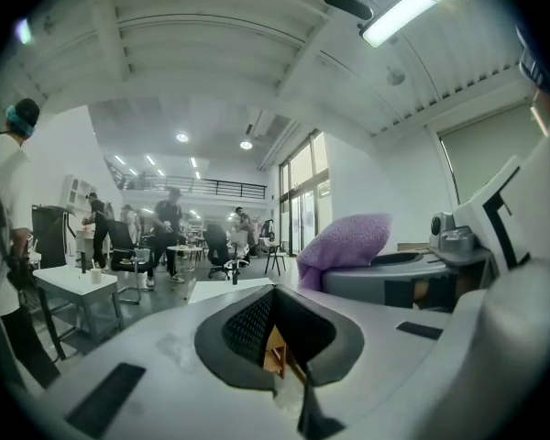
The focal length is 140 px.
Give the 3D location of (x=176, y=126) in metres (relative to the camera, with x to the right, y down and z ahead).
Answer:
(-3.538, -3.392, 3.740)

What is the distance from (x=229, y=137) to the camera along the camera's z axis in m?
4.779

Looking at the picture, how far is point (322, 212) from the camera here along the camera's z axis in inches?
150.70

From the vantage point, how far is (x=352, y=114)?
1540 millimetres

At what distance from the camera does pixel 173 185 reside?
16.569ft

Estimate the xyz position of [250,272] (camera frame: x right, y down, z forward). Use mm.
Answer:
(-541, 1188, 2973)

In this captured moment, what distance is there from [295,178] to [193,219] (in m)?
4.412

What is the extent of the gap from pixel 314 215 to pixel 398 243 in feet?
8.128

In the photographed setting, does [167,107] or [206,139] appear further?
[206,139]

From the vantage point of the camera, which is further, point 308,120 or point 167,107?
point 167,107

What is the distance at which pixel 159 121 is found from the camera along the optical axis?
327.0 centimetres

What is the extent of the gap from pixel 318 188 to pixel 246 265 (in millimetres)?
3026

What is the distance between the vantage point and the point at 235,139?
4964 millimetres

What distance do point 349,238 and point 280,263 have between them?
3.405 meters

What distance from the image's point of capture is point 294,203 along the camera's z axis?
508.6 cm

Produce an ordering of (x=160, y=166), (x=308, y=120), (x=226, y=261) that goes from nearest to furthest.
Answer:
1. (x=308, y=120)
2. (x=226, y=261)
3. (x=160, y=166)

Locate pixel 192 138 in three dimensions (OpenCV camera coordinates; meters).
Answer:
(-3.338, -3.283, 4.581)

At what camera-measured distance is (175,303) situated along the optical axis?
1291 mm

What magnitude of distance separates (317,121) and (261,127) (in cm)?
369.5

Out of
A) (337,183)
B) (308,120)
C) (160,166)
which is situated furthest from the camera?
(160,166)

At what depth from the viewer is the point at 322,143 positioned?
3.779 metres

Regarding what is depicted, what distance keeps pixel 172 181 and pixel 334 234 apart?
22.451 ft

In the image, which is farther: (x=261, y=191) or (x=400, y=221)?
(x=261, y=191)
